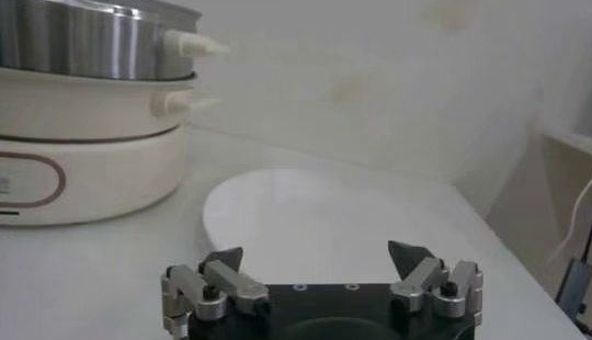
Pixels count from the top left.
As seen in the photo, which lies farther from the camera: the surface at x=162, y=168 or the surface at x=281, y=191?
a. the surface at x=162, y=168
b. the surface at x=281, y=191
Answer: b
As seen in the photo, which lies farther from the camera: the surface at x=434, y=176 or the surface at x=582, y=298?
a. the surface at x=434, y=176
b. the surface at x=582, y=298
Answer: a
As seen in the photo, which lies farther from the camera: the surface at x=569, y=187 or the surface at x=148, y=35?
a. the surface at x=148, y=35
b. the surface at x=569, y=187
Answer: b
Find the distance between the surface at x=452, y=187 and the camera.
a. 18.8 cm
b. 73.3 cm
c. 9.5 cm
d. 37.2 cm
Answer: b
